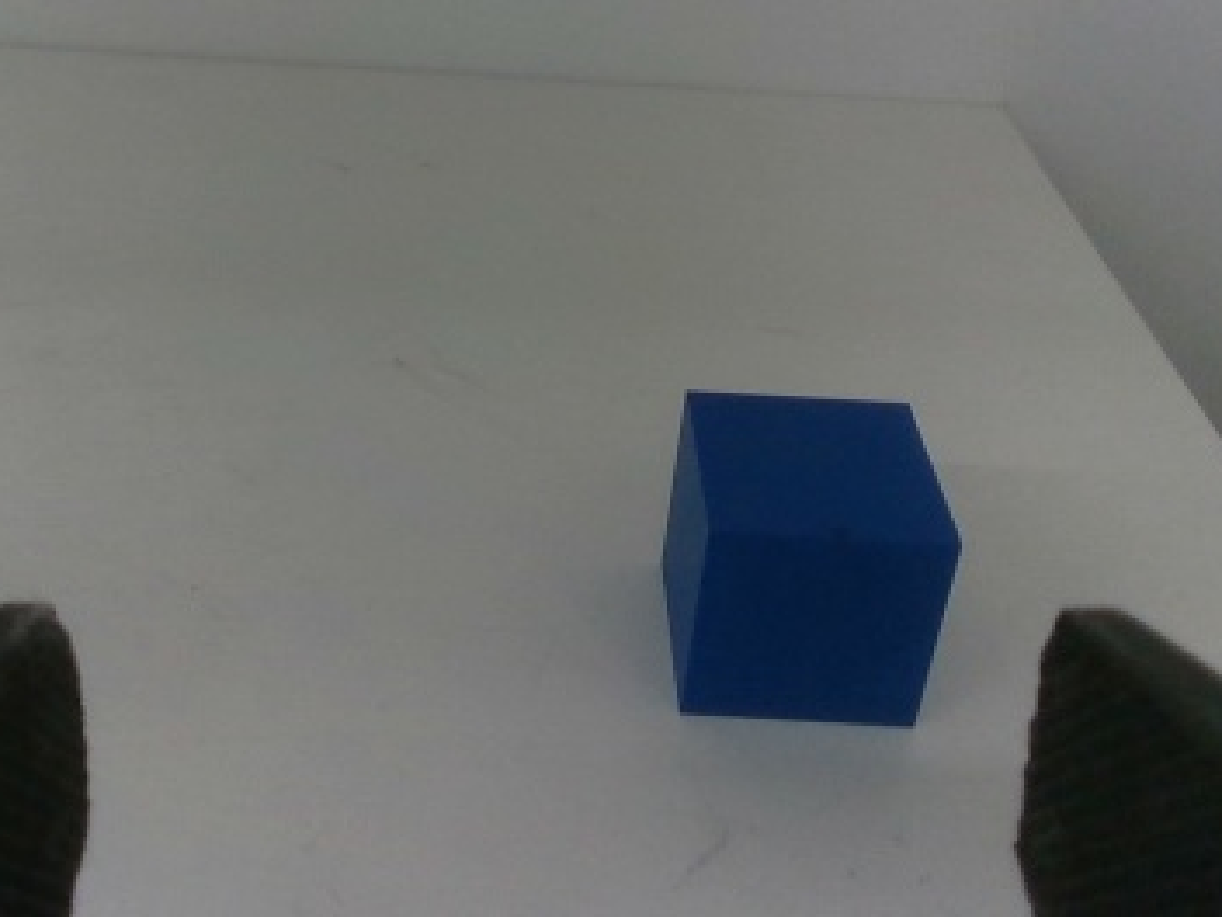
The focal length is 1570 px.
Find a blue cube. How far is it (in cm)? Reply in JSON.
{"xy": [810, 550], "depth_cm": 31.5}
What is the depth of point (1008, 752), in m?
0.34
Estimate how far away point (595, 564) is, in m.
0.39
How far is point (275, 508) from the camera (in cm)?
39.5
